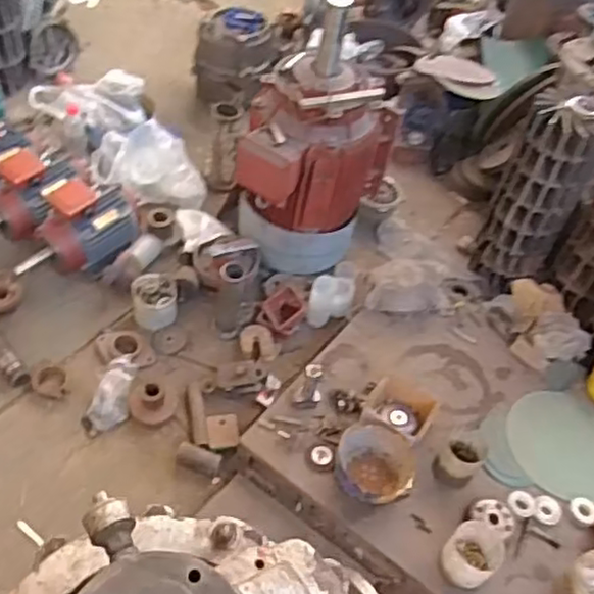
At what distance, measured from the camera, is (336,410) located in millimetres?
1637

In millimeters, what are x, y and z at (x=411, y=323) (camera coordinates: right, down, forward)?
(306, 69, 1839)

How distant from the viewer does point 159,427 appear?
5.339 feet

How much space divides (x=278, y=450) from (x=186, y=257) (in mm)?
659

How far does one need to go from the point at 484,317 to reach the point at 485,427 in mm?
324

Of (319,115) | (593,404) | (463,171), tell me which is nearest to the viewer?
(319,115)

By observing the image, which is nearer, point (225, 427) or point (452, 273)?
point (225, 427)

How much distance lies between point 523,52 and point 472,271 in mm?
961

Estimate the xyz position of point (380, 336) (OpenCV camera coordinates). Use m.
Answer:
(0.216, 0.102, 1.793)

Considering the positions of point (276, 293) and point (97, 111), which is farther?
point (97, 111)

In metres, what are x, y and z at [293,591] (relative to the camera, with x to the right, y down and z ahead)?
(-0.003, 0.271, 0.637)

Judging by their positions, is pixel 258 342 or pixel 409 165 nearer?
pixel 258 342

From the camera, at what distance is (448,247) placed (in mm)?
2212

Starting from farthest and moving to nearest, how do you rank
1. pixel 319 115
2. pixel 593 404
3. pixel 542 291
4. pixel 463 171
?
pixel 463 171, pixel 542 291, pixel 593 404, pixel 319 115

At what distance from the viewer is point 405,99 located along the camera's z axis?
245.7 centimetres

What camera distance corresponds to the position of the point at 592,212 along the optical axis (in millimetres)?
1873

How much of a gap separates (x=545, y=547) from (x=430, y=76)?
1591mm

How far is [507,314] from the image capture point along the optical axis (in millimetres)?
1919

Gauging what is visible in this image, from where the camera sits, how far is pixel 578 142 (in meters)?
1.67

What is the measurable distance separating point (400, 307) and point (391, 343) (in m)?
0.10

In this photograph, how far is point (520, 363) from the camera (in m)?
1.80

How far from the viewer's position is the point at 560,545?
4.915ft

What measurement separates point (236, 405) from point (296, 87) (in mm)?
797
